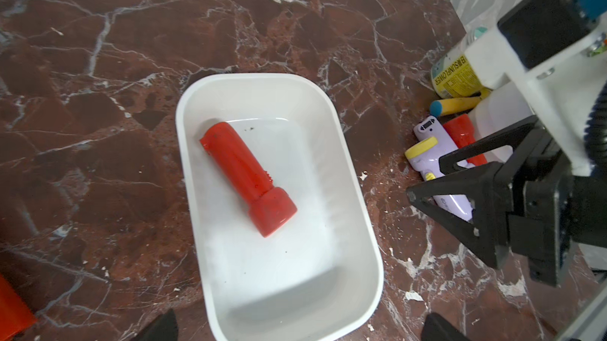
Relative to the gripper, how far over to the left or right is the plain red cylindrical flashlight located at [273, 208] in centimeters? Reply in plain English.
From here, 2.4 cm to the left.

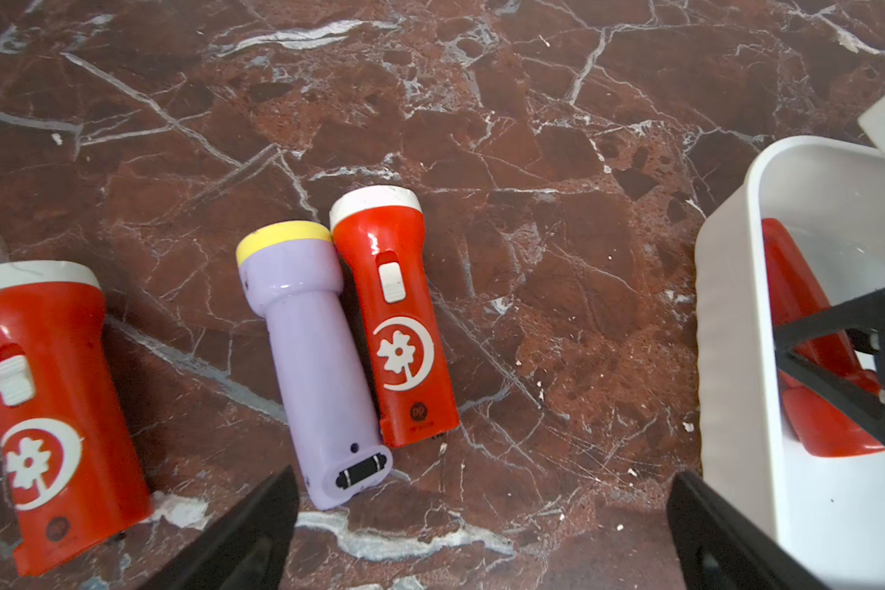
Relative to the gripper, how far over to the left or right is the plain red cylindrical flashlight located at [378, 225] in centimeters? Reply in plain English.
From here, 5.0 cm to the left.

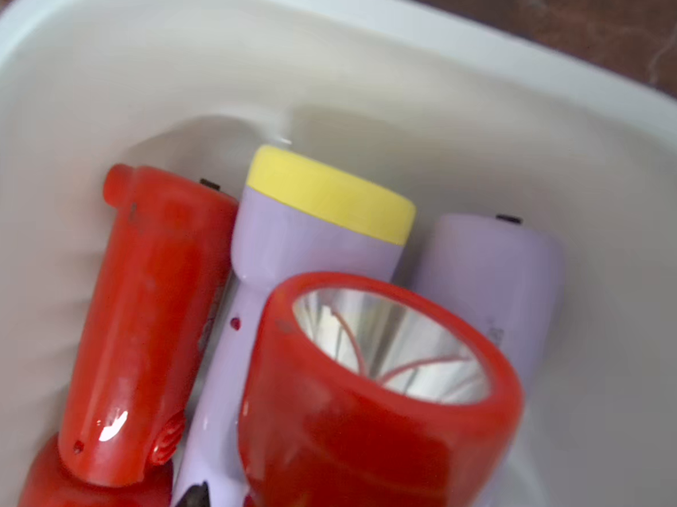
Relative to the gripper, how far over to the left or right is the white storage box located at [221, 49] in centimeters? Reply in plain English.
From here, 1.7 cm to the left.

